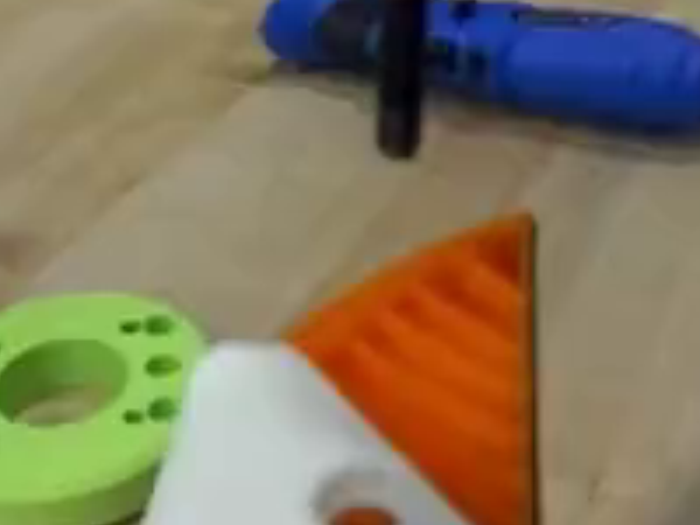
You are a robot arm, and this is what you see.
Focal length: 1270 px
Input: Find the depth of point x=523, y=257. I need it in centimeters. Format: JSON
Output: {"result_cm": 17.3}
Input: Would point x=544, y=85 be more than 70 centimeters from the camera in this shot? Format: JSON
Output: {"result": false}
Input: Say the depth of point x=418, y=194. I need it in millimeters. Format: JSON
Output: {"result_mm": 494}
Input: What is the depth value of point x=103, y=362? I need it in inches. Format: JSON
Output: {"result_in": 16.0}
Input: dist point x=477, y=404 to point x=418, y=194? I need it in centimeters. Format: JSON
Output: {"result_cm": 34.0}
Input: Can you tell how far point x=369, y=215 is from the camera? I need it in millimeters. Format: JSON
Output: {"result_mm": 485}
